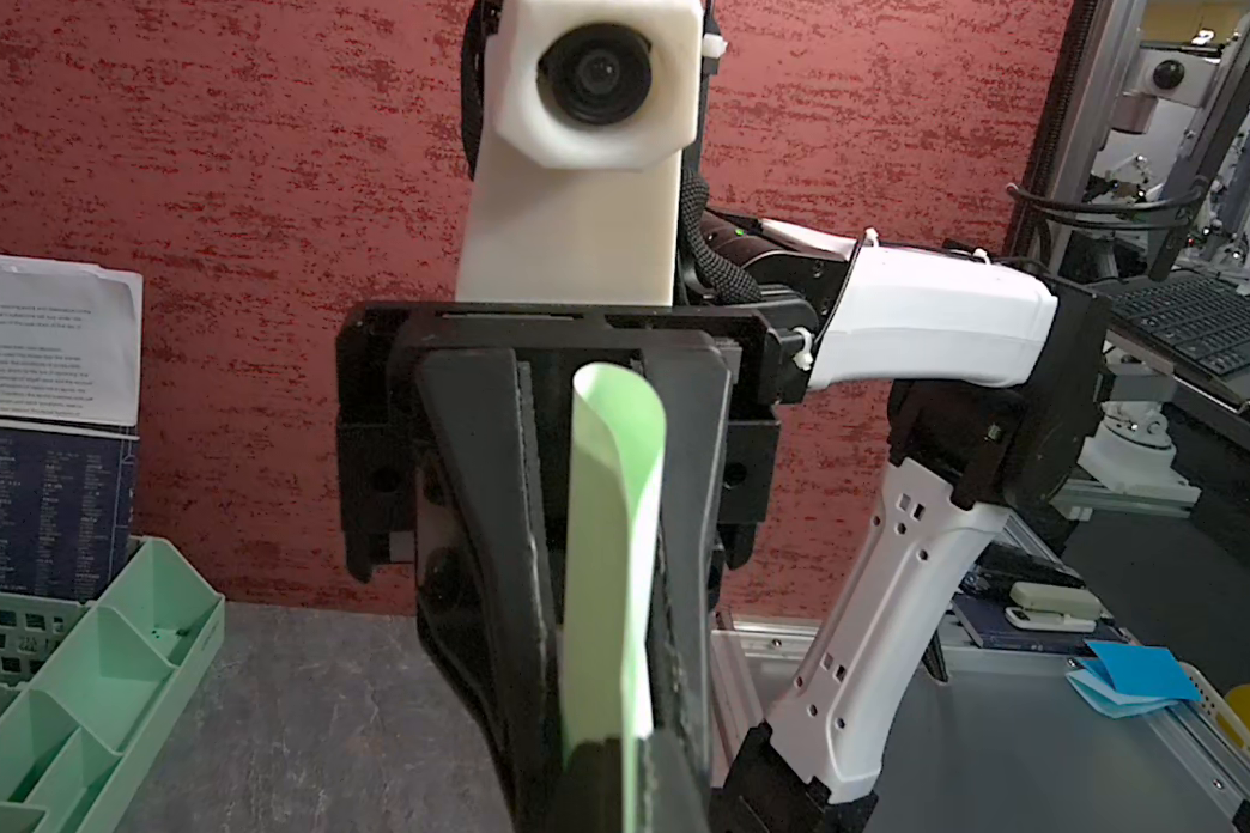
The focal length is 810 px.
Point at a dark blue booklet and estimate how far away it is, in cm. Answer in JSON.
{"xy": [38, 478], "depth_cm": 62.7}
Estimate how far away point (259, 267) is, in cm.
69.6
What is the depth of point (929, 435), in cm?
44.9
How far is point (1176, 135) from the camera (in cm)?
73.9
